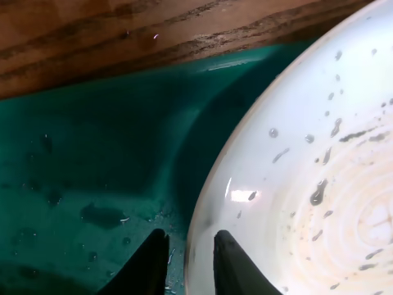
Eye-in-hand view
in-plane offset from the tool axis to the light blue plate at (338, 155)	6 centimetres to the right, then 2 centimetres up
remaining fingertip advance to the light blue plate at (338, 155)	2 centimetres
